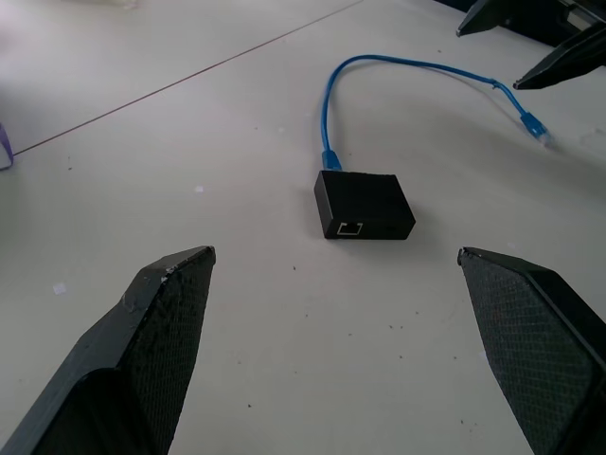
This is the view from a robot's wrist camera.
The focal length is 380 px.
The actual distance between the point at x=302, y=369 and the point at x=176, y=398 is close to 10.0cm.
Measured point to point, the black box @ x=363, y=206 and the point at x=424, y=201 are 6.7cm apart.
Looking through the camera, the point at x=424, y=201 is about 26.8cm away.
